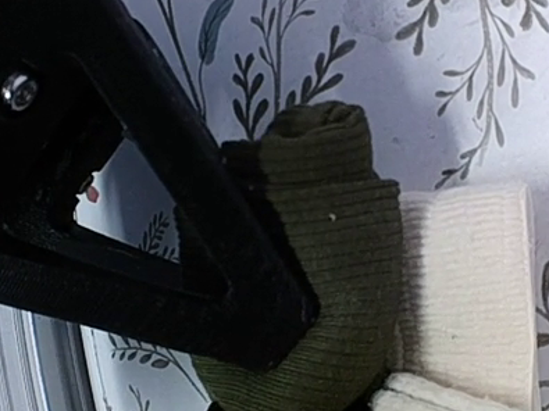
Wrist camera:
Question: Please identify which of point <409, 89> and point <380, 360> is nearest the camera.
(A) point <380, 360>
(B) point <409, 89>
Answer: A

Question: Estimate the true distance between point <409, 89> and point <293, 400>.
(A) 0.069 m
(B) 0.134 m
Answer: A

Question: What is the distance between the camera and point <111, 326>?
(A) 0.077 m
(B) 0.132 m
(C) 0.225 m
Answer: A

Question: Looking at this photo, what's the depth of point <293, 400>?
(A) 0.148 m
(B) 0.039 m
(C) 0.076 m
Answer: C

